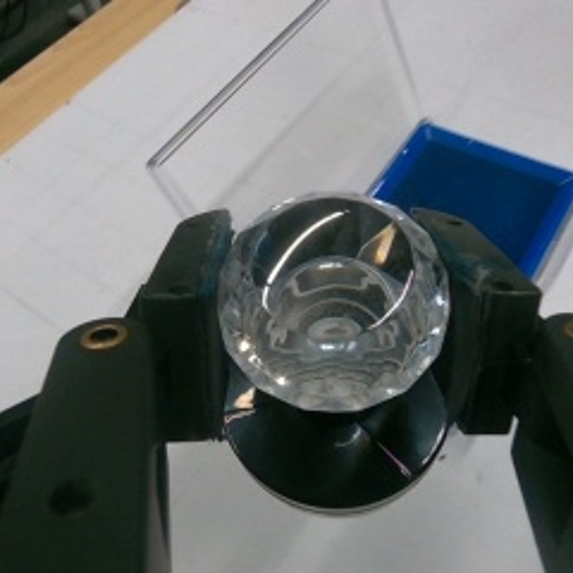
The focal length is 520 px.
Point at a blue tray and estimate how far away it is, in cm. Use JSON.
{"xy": [457, 175], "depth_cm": 24.9}
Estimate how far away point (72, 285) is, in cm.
26.2
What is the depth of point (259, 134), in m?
0.301
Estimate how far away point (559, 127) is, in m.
0.276
